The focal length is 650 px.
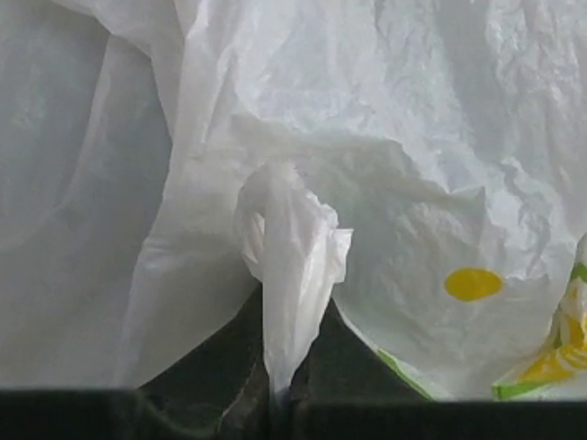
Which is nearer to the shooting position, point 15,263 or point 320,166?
point 320,166

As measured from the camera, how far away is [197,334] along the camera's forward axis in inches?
5.21

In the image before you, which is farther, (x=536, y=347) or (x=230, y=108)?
(x=536, y=347)

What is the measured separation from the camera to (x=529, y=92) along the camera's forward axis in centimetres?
12.4

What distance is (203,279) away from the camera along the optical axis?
127 mm

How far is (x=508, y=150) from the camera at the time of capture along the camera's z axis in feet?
0.42

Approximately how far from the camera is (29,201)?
166 millimetres

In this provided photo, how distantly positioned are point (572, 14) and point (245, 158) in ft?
0.22

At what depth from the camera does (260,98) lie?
0.11 m

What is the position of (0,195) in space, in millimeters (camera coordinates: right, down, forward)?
(-74, -6, 168)

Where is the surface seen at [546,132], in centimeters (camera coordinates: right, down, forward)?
(5.0, -1.8, 12.7)

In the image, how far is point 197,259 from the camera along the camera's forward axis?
12.5 cm

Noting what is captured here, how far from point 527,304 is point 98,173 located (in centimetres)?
10.4

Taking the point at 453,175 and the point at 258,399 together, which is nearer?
the point at 258,399

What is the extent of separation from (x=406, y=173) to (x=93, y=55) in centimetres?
8.1

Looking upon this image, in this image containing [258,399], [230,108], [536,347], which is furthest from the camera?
[536,347]

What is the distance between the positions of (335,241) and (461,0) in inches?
2.13

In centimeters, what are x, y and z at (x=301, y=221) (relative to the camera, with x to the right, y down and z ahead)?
(0.1, 0.0, 9.8)

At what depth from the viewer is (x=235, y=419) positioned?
2.73 inches

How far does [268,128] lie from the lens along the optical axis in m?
0.11

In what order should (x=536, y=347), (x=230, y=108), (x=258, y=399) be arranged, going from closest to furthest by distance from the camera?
(x=258, y=399)
(x=230, y=108)
(x=536, y=347)
